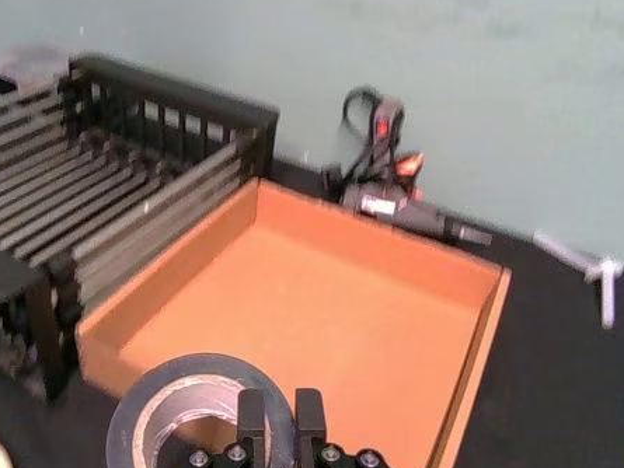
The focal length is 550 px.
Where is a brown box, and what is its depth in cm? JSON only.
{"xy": [355, 308], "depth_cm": 38.5}
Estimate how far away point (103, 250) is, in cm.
31.5
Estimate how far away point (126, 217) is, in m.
0.325
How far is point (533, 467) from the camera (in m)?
0.296
